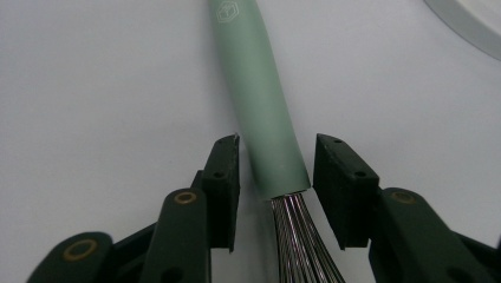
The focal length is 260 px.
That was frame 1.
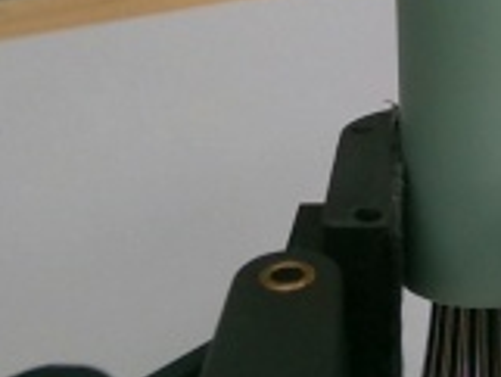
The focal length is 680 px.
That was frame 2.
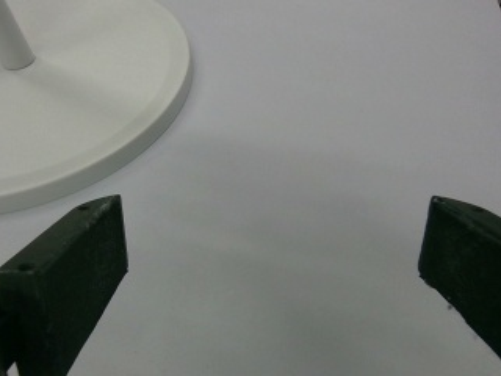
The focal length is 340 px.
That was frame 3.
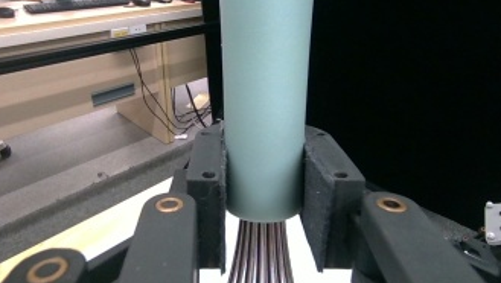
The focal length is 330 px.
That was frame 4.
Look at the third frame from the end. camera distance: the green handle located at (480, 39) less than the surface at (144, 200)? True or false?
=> True.
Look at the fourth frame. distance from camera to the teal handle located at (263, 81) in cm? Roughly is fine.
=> 8 centimetres.
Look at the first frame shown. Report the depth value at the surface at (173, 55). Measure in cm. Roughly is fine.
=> 13 centimetres.
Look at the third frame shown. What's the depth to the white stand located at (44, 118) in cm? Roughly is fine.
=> 17 centimetres.
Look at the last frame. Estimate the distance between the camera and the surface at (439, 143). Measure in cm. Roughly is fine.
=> 72 centimetres.
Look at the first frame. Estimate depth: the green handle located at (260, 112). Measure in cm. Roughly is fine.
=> 11 centimetres.
